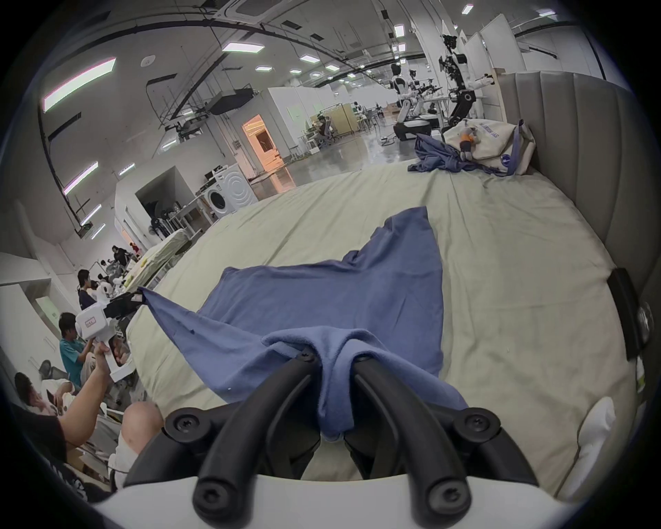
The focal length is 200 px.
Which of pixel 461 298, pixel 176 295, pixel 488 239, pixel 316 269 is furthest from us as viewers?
pixel 176 295

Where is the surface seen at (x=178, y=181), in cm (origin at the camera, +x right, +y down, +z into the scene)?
(-571.0, -312.6, 545.0)

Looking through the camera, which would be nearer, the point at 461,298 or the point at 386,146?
the point at 461,298

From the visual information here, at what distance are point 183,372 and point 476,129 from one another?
3.840ft

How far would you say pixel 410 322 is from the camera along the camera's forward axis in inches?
10.03

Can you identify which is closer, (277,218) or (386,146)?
(277,218)

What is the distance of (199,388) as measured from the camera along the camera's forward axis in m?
0.292

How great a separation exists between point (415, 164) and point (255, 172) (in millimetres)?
7903

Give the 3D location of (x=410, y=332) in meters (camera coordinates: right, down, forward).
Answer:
(0.110, 0.094, 0.245)

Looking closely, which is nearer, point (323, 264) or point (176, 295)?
point (323, 264)

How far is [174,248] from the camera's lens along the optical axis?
161.1 cm

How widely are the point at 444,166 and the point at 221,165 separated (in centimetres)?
863.5

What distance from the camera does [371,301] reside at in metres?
0.301

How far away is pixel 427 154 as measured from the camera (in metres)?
0.657

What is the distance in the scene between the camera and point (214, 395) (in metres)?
0.271

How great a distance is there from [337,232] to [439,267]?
290 mm

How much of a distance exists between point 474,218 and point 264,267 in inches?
20.94

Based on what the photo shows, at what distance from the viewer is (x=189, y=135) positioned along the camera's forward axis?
5232 millimetres

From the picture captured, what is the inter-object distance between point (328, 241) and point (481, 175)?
0.537 meters

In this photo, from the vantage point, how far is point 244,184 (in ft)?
9.930

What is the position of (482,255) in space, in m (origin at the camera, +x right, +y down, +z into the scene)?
(0.266, -0.016, 0.277)

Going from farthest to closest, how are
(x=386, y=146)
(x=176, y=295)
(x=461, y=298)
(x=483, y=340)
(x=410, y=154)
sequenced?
(x=386, y=146)
(x=410, y=154)
(x=176, y=295)
(x=461, y=298)
(x=483, y=340)

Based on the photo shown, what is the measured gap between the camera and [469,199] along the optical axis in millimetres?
399
